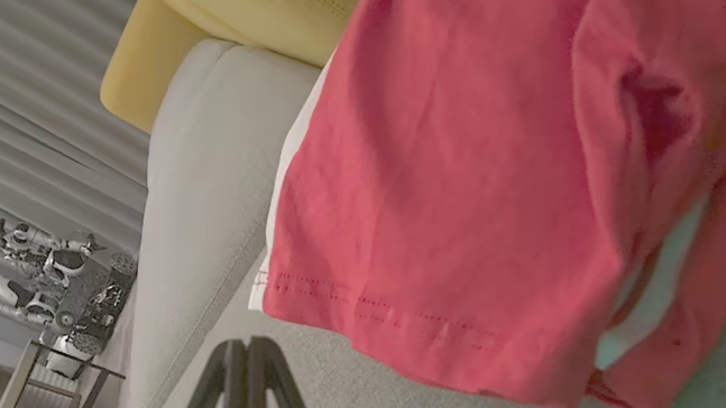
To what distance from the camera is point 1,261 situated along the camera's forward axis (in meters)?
3.588

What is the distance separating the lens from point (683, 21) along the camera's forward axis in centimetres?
15.2

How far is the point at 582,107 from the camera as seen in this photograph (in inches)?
6.10

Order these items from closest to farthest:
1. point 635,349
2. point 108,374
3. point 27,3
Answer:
point 635,349 → point 108,374 → point 27,3

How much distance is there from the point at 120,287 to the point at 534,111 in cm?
354.4

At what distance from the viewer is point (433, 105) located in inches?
7.68

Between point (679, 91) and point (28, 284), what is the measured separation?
13.439 feet

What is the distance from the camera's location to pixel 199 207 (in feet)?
2.683

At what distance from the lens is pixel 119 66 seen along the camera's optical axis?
2.790 meters

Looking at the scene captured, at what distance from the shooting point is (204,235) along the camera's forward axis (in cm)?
74.0

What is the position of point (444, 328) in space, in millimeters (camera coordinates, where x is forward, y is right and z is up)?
(167, 24, -37)

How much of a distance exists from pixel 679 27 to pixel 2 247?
3904mm

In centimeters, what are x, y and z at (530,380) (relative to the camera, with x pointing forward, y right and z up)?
(13.6, 3.9, -4.2)

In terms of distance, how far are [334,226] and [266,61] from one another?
0.924 m

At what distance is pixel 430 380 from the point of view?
16.5cm

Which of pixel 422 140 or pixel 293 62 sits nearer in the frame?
pixel 422 140

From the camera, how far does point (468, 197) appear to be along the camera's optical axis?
0.571 feet

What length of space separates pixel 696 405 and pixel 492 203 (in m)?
0.074

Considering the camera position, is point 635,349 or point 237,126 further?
point 237,126

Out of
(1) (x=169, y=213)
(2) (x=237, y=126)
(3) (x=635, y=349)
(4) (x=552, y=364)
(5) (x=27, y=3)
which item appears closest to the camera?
(4) (x=552, y=364)

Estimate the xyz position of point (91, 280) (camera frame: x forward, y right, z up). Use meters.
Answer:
(3.333, -1.749, -0.467)

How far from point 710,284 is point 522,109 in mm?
67

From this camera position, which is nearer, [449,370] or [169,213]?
[449,370]
